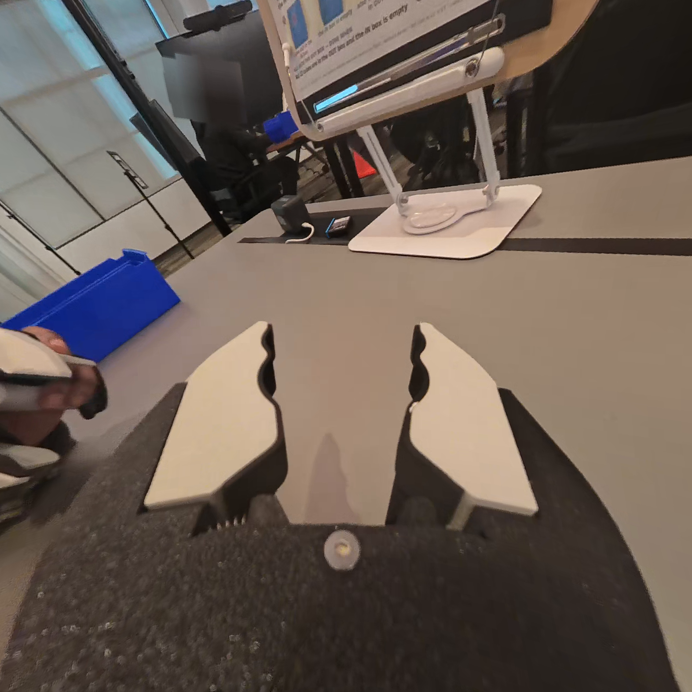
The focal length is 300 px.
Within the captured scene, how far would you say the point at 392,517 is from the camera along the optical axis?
0.175 meters

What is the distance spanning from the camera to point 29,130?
11.349 ft

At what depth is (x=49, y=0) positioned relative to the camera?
3329mm

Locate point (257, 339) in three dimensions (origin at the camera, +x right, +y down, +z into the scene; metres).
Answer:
(-0.033, -0.003, 0.111)

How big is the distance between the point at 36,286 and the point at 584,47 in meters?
5.210

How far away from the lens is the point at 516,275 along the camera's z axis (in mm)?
280

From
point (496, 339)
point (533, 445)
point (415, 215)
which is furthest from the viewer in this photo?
point (415, 215)

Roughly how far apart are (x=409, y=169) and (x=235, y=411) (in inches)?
142.06

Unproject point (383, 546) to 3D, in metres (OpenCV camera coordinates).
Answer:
(0.006, 0.034, 0.050)

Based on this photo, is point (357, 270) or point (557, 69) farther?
point (557, 69)

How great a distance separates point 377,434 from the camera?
21.8 centimetres

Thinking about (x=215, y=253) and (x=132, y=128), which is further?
(x=132, y=128)

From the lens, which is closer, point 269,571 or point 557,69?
point 269,571

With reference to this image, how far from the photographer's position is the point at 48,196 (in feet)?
12.099

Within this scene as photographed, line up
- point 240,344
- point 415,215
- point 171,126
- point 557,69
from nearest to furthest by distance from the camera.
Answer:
point 240,344
point 415,215
point 557,69
point 171,126

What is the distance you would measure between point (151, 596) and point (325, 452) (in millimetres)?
185

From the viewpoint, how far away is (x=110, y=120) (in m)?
3.904

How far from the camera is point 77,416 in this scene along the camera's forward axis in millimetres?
408

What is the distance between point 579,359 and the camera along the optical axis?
20.0cm

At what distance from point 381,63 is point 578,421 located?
35.0 cm

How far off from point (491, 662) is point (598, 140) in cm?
120.0

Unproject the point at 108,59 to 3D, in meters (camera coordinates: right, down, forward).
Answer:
(-0.776, -0.938, 0.959)

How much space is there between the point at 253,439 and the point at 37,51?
588.0cm
